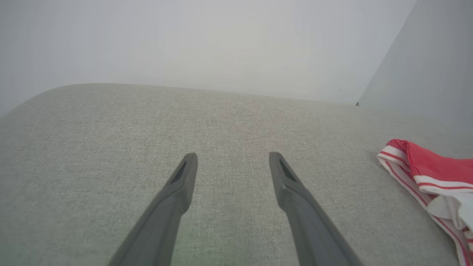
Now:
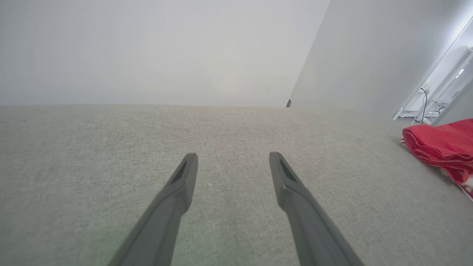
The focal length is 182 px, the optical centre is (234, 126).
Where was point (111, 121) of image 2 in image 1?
[231, 100]
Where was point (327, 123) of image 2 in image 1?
[398, 120]
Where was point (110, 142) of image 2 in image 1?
[236, 111]
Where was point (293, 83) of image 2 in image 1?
[363, 85]
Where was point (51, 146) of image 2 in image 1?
[205, 109]
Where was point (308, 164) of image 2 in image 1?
[377, 145]
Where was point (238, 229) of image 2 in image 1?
[326, 168]
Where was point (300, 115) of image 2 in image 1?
[372, 111]
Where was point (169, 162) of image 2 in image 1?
[275, 126]
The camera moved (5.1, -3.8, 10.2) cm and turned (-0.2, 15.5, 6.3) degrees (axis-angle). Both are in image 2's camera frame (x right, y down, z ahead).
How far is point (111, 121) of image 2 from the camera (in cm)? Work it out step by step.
Same point in image 1: (231, 100)
Lens distortion: small
With the camera's turn undone = (231, 100) rotated by (0.2, -15.5, -6.3) degrees = (177, 101)
Shift in x = 177 - 111 = 66 px
Pixels from centre = 177 - 234 = -57 px
Depth = (focal length * move right - pixels from centre * move ahead) / shift = (182 * 5.1 - (-57) * 10.2) / 66 = (928.2 - (-581.4)) / 66 = 1509.6 / 66 = 22.9 cm
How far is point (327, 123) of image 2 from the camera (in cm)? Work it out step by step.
Same point in image 1: (398, 120)
Lens distortion: too large to triangulate
Estimated depth: about 34.1 cm
